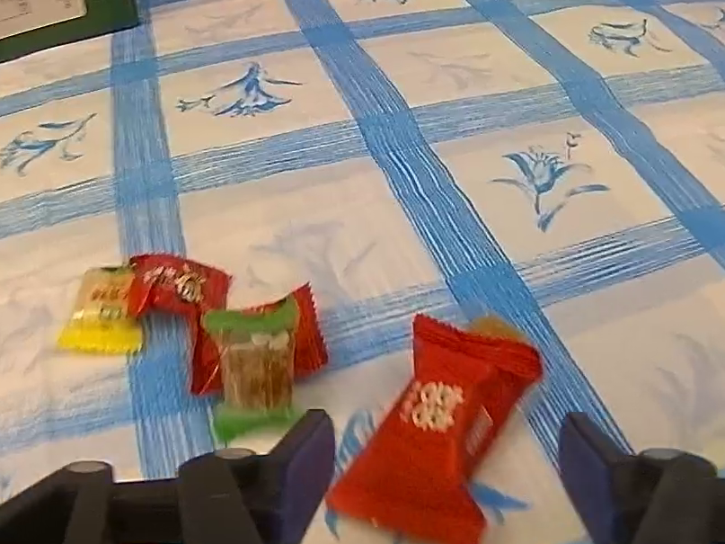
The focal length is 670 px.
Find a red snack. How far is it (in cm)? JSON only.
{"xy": [436, 432], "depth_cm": 18.0}
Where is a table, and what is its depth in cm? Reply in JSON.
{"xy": [645, 125], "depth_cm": 34.2}
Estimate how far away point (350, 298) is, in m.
0.25
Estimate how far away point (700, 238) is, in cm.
28.3
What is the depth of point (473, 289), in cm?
25.3
